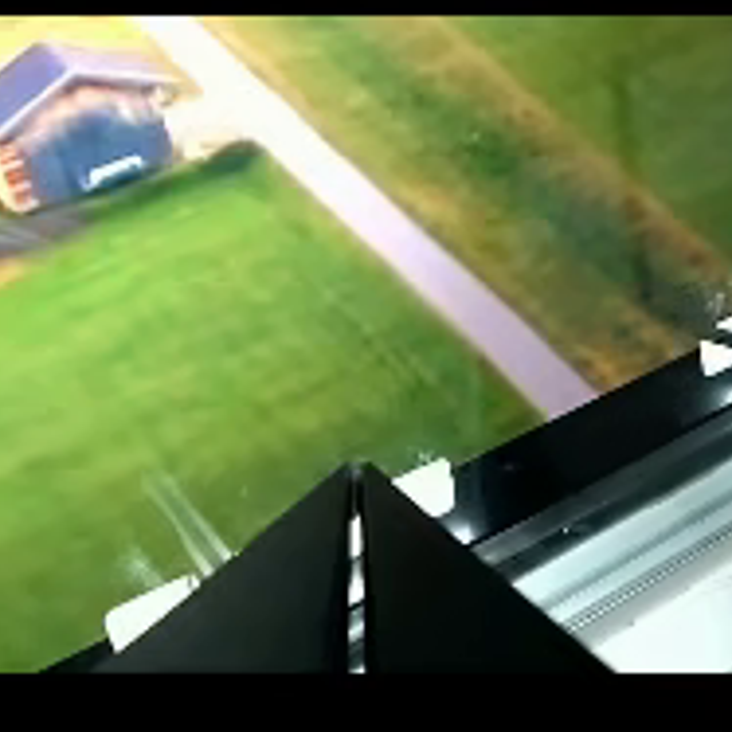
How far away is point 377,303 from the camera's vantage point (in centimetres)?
32.4

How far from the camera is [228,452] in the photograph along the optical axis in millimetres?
309

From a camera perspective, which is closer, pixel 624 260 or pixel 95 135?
pixel 95 135

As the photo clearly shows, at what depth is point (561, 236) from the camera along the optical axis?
1.172 feet

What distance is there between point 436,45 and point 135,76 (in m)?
0.10

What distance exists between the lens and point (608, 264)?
1.224 feet

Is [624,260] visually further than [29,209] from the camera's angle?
Yes

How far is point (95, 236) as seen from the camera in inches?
10.70

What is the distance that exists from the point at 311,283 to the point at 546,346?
0.11 m

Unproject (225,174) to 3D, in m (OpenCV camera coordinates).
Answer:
(-0.043, -0.059, 0.287)

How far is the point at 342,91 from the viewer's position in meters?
0.30

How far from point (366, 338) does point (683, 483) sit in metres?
0.19

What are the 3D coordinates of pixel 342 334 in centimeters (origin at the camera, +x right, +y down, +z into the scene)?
(-0.8, -1.1, 31.9)

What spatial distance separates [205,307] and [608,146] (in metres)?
0.17

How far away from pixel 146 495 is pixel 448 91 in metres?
0.17

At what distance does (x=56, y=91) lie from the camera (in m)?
0.26

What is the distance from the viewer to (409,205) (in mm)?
321

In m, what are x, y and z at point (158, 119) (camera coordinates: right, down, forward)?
(-0.061, -0.072, 0.273)

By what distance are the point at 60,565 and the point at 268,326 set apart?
0.326 ft

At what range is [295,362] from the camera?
313mm
